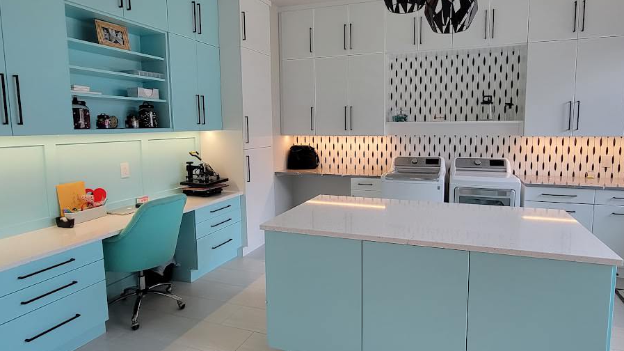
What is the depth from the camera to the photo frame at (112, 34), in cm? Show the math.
Edges: (95, 20), (129, 49)
Actual size across the view: about 34.2 cm
Size in pixels = sqrt((129 - 95)^2 + (49 - 20)^2) = 45 px
Focal length: about 360 px
Distance from the camera = focal length * actual size / size in pixels = 360 * 34.2 / 45 = 273.6 cm
